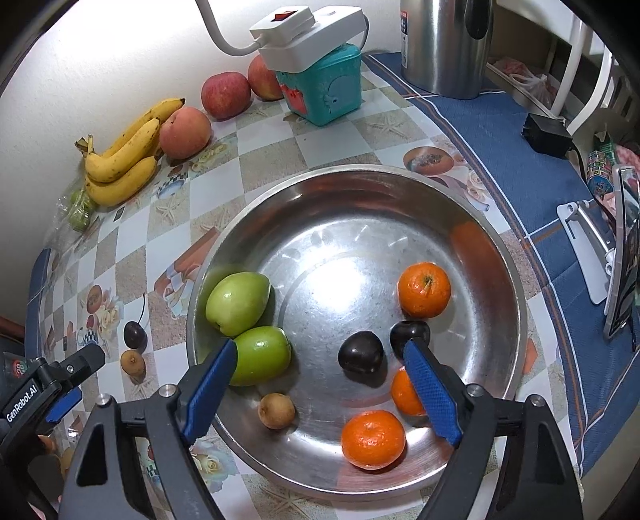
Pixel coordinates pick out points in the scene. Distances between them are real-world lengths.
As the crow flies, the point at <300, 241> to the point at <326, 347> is 8.6 centimetres.
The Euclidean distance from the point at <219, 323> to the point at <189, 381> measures 8.0 centimetres.
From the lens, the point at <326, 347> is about 17.0 centimetres away.
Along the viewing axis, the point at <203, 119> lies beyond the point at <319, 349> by 7.1 centimetres.
